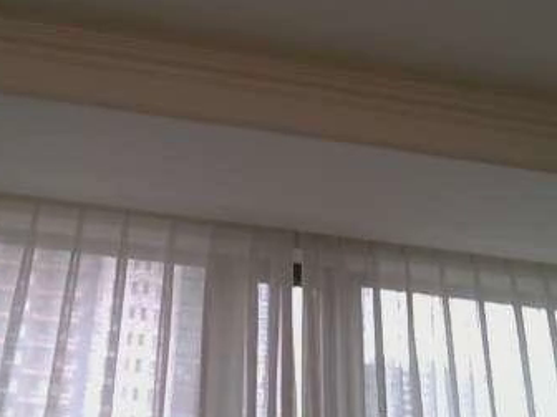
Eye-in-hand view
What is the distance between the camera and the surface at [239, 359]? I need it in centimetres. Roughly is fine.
257cm
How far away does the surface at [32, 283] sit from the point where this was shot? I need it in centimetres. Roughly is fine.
247cm
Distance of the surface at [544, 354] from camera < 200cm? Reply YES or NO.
NO
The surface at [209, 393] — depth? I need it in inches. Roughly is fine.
97in
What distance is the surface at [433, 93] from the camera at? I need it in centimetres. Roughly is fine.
222cm
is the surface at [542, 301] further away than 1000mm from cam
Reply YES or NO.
YES
